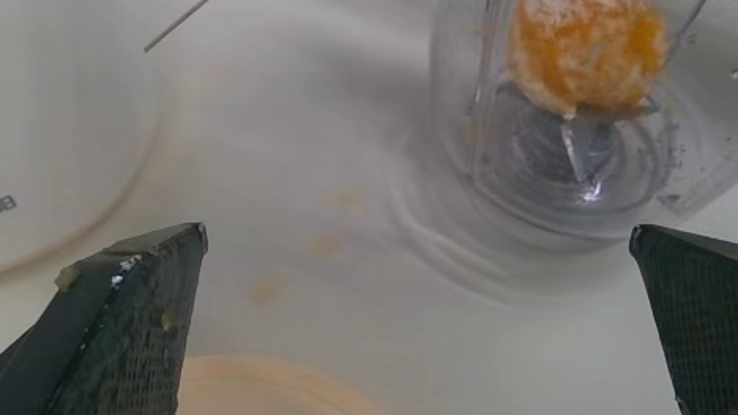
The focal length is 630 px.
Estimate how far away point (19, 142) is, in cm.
17.9
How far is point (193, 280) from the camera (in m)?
0.096
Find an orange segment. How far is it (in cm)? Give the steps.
Position in the image: (587, 33)
Edges: (510, 34), (666, 34)
Span in the image = 666 - 510 = 156 px
Actual span ≈ 4.9 cm
Depth = focal length · actual span / span in the image = 630 · 4.9 / 156 = 19.8 cm
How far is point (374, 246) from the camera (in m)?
0.227
